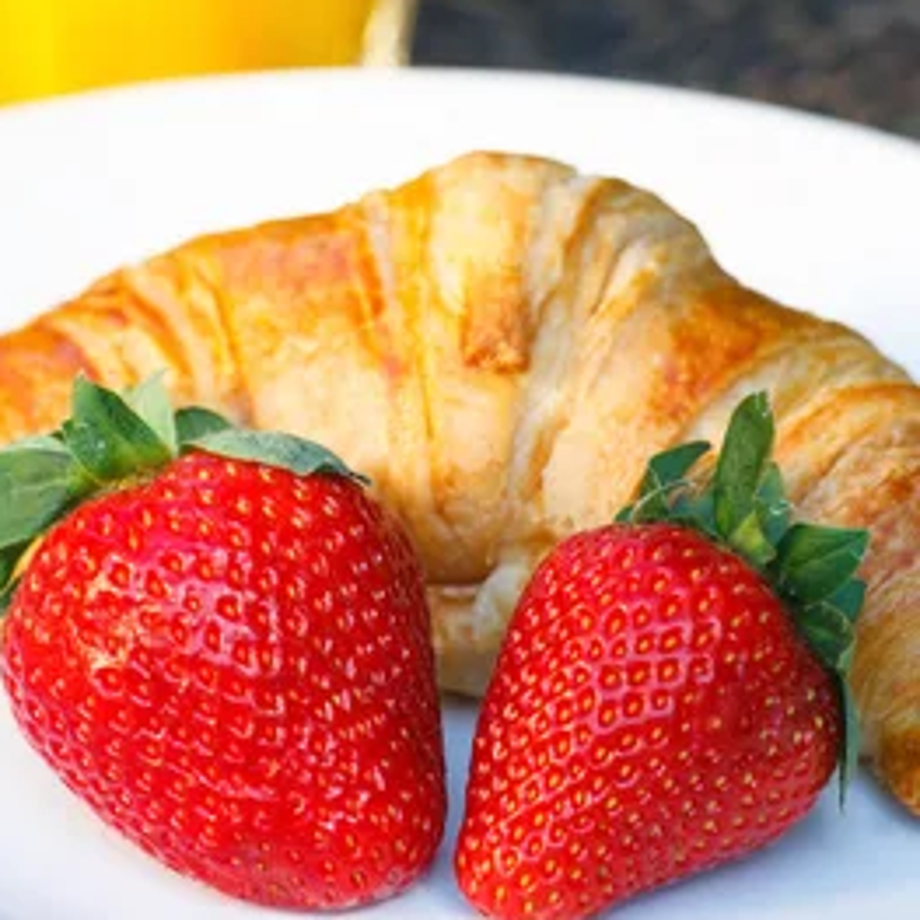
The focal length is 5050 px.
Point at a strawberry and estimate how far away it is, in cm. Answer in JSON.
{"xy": [215, 645], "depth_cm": 42.6}
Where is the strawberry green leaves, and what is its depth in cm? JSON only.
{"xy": [85, 473], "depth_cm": 43.4}
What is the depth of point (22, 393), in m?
0.47
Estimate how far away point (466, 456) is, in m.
0.46
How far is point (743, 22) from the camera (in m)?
0.61
